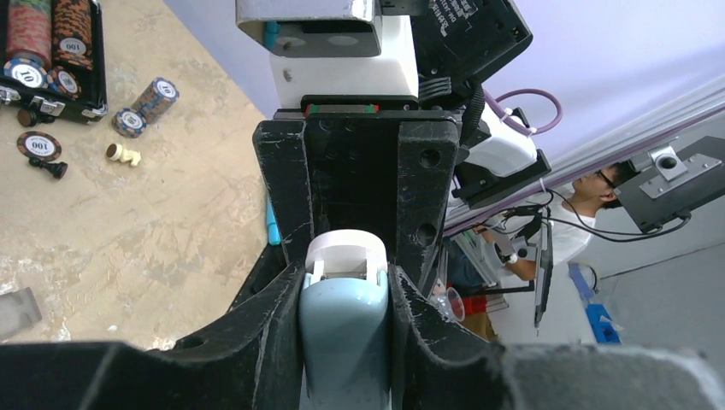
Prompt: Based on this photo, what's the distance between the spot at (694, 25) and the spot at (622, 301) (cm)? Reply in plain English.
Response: Straight-line distance, the spot at (694, 25) to the spot at (622, 301): 273.2 cm.

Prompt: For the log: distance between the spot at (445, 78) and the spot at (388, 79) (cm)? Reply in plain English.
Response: A string stretched from the spot at (445, 78) to the spot at (388, 79) would measure 6.9 cm.

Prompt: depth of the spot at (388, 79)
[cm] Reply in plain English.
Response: The range from the camera to the spot at (388, 79) is 14.7 cm.

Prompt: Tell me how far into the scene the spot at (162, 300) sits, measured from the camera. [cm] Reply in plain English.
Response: From the viewpoint of this photo, the spot at (162, 300) is 47.5 cm away.

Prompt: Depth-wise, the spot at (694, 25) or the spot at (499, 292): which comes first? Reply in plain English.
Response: Between the spot at (694, 25) and the spot at (499, 292), the one more in the foreground is the spot at (694, 25).

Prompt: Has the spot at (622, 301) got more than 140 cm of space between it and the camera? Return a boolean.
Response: True

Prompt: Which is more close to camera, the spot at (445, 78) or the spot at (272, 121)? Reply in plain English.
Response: Of the spot at (445, 78) and the spot at (272, 121), the camera is closer to the spot at (272, 121).

